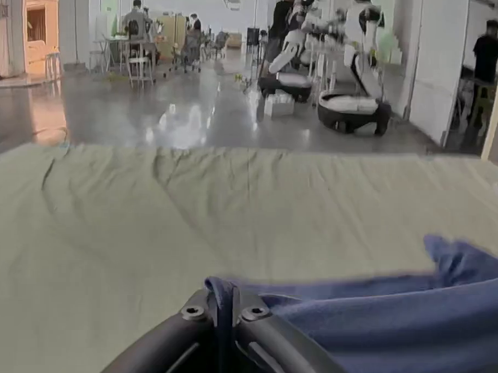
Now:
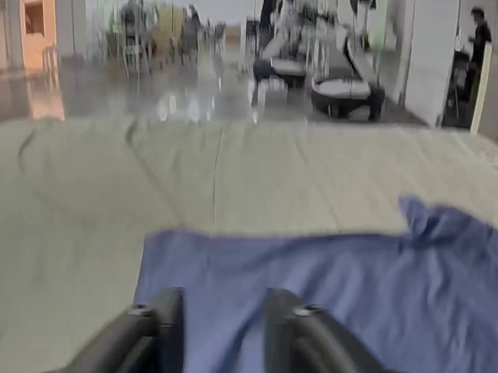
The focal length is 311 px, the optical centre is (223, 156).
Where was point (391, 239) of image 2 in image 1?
[422, 279]
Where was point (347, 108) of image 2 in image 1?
[354, 124]
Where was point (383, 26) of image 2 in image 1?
[389, 42]
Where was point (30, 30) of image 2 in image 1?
[32, 36]
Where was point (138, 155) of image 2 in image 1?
[170, 191]
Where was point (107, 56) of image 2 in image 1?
[110, 65]
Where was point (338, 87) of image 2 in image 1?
[346, 103]
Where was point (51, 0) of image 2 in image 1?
[54, 7]
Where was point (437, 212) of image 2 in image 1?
[459, 250]
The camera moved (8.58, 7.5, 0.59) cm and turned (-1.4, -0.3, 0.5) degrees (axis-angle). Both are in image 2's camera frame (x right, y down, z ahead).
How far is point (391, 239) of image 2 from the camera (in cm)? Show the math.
In image 1: (422, 279)
Lens distortion: too large to triangulate
Depth by eye: about 45.8 cm
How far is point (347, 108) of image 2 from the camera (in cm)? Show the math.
In image 1: (354, 124)
Lens distortion: too large to triangulate
Depth by eye: about 278.0 cm
